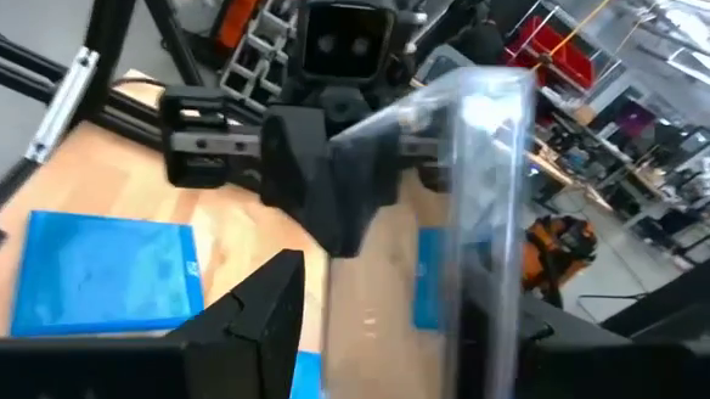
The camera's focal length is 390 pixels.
Where's the blue case at x=108, y=273 relative to you, gripper frame, all three ways? Use millimetres.
Answer: Left: 234 millimetres, then down: 167 millimetres, then forward: 252 millimetres
